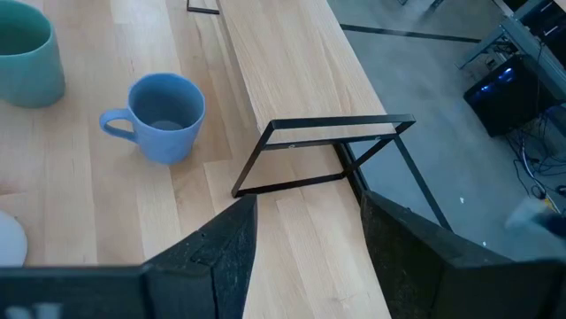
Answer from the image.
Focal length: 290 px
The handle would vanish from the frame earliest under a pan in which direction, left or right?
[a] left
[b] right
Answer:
[b] right
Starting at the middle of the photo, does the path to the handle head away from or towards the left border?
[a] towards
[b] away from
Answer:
[a] towards
